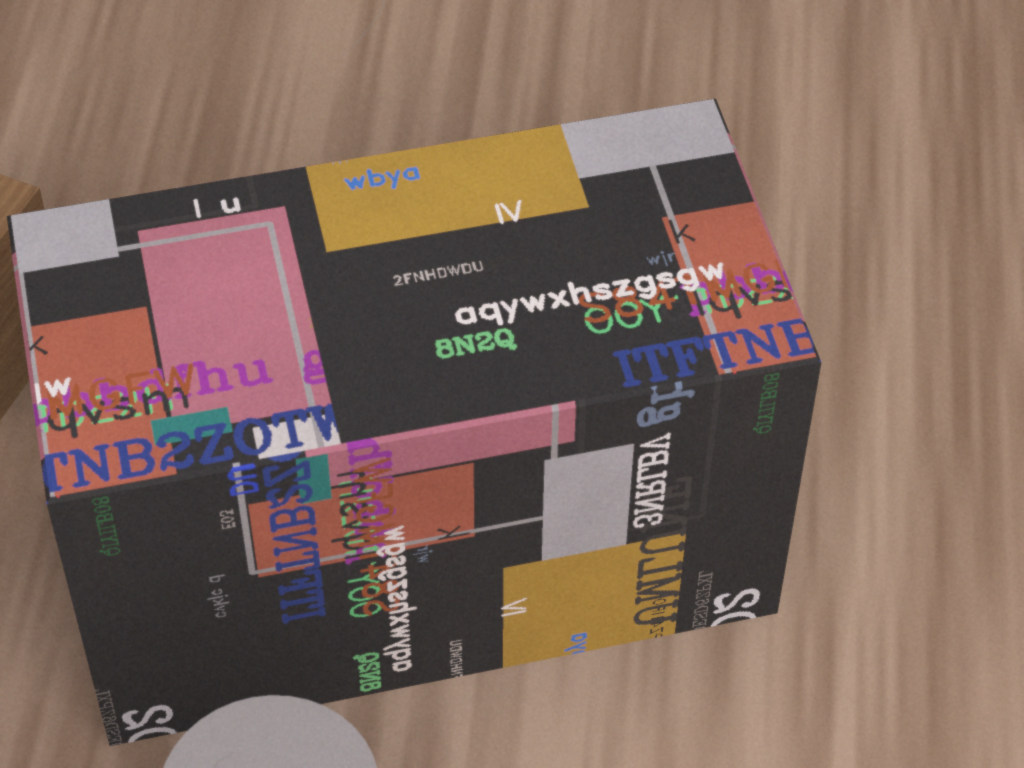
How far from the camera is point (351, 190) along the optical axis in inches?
16.64

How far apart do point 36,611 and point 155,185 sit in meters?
0.11

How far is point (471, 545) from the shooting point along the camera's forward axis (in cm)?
41.9

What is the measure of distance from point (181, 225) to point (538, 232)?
0.06 metres

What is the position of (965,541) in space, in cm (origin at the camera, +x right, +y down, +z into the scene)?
(9.0, 3.1, 47.4)

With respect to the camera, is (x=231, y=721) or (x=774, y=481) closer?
(x=231, y=721)

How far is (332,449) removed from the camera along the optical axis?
38.8cm

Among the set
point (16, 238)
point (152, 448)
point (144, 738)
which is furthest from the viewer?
point (144, 738)

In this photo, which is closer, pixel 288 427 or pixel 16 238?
pixel 288 427

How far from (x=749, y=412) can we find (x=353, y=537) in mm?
71

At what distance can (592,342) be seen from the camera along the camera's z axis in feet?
1.32

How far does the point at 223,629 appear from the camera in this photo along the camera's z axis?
0.42m

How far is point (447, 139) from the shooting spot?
54.1 centimetres

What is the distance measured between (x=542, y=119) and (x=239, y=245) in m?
0.15

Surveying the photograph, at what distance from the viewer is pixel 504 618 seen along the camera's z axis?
44.1 cm

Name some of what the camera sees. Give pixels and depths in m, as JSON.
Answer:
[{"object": "box", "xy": [414, 413], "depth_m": 0.392}]

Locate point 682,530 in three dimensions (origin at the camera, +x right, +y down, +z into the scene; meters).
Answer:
(0.031, 0.027, 0.431)

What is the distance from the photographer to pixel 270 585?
41.4 centimetres
